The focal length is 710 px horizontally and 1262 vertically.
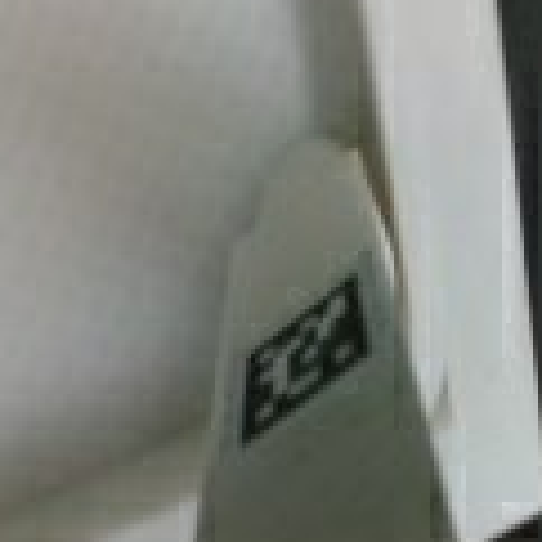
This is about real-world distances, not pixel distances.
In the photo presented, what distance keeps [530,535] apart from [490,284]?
65mm

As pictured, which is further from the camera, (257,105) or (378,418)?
(257,105)

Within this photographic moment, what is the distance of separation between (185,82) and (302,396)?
9.2cm

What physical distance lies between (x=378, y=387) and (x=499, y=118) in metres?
0.078

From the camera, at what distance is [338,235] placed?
0.132 m

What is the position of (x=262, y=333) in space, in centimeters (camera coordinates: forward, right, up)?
(11.9, -0.2, -0.6)

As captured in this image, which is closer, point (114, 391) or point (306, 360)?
point (306, 360)

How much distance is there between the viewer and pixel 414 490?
72 millimetres

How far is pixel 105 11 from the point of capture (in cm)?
17.7

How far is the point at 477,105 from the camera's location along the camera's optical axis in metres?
0.152

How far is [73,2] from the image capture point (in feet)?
0.579

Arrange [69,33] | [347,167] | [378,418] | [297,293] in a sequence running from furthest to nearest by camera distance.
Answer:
1. [69,33]
2. [347,167]
3. [297,293]
4. [378,418]

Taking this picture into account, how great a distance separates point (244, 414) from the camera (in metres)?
0.103

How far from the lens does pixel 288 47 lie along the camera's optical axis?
177mm

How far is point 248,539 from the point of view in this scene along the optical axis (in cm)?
8.1

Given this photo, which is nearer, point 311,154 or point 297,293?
point 297,293

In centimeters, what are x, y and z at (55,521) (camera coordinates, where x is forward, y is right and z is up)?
(18.6, -5.5, -3.7)

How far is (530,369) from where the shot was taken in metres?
0.162

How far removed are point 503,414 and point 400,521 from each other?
0.103m

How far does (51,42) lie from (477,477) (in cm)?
11.9

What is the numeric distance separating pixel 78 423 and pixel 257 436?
0.110 meters

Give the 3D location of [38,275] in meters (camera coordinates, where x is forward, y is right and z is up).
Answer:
(0.188, -0.059, -0.001)

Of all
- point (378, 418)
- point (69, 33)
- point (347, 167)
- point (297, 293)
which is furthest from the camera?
point (69, 33)
